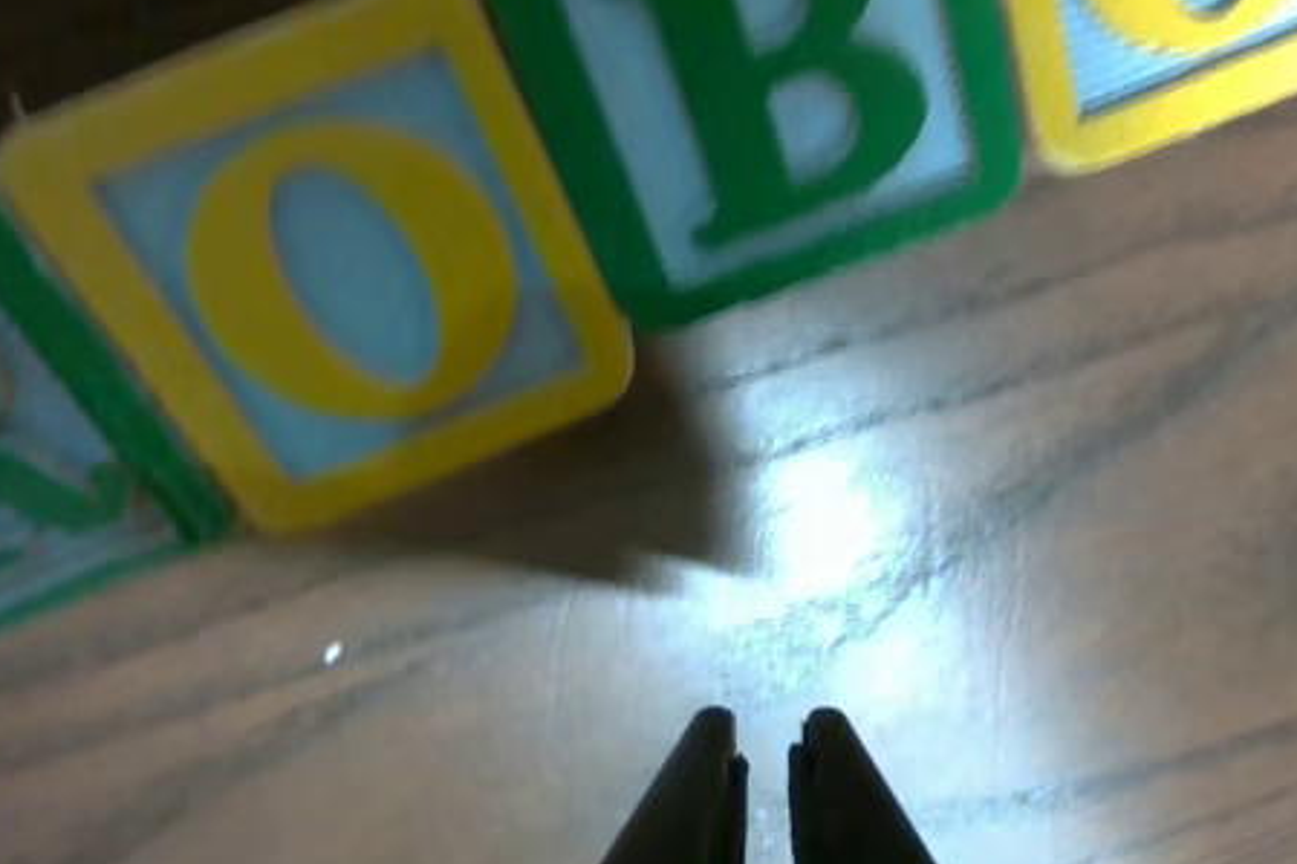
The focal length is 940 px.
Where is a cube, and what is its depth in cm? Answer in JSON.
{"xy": [296, 206], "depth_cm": 5.8}
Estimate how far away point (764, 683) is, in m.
0.119
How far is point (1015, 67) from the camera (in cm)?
6.2
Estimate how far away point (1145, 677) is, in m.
0.133
